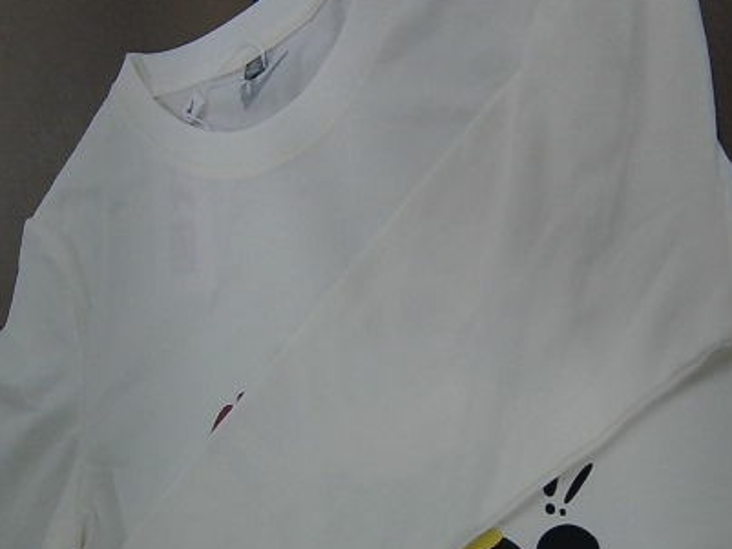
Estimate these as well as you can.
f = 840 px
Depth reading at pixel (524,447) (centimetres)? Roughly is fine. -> About 37 cm.
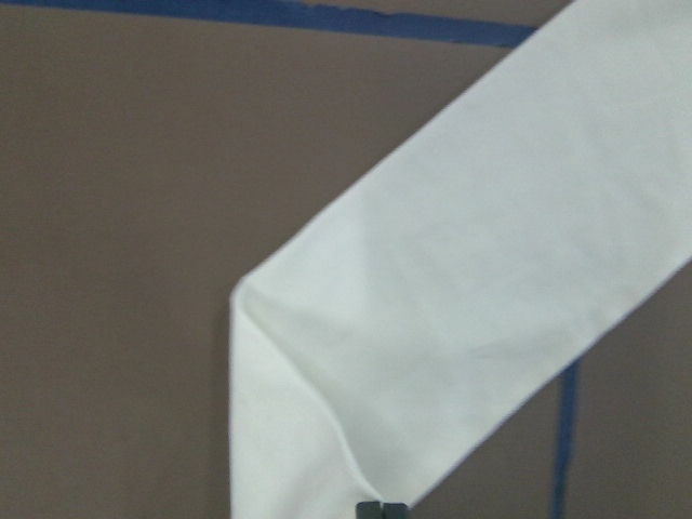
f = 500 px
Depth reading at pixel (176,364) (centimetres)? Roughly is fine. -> About 19 cm.
